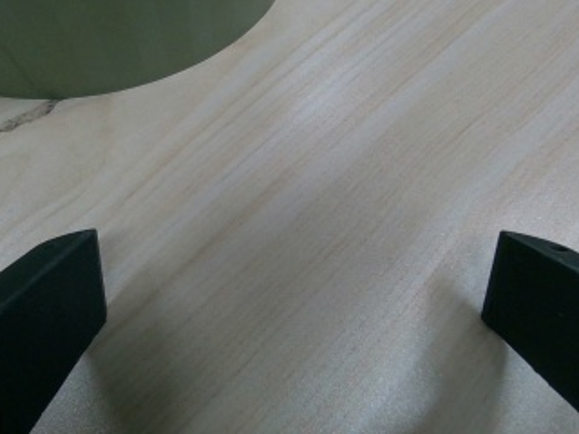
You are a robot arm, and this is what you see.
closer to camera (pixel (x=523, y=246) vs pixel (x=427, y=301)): pixel (x=523, y=246)
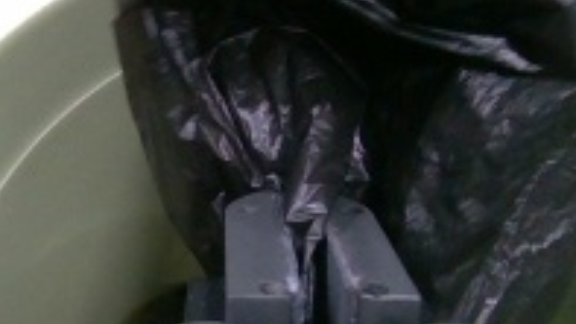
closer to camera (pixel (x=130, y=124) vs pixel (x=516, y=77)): pixel (x=516, y=77)
